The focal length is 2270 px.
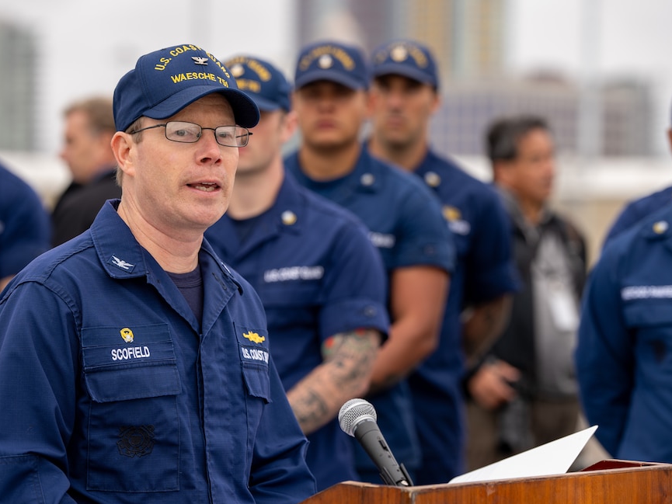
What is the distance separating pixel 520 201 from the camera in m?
15.4

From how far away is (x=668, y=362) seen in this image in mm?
8335

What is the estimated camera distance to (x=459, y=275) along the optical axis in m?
12.0

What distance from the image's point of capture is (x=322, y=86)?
423 inches

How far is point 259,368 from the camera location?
5619mm

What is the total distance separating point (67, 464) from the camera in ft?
15.9

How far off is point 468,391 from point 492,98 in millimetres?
49024

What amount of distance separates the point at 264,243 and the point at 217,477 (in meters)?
3.60

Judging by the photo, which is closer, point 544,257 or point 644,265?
point 644,265

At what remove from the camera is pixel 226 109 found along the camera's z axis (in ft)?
17.7

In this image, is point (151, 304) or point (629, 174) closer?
point (151, 304)

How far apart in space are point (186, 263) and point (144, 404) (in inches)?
23.4

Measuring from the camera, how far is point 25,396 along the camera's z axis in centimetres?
473

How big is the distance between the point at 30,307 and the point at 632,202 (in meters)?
6.63

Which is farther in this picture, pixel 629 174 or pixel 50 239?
pixel 629 174

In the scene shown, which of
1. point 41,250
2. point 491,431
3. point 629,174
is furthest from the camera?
point 629,174

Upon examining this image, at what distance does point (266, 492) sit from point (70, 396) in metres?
0.93

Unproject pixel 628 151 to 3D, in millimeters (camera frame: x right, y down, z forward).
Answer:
(8459, -2894, 65474)

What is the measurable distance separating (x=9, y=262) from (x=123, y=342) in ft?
21.9

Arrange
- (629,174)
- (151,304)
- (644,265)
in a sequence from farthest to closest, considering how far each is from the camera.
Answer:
(629,174) → (644,265) → (151,304)

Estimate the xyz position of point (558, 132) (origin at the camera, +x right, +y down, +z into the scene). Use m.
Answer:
(5.77, -3.10, 58.70)

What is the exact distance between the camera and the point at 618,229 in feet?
35.5

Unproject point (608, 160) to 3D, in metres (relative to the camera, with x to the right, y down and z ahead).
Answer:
(6.92, -2.33, 57.57)
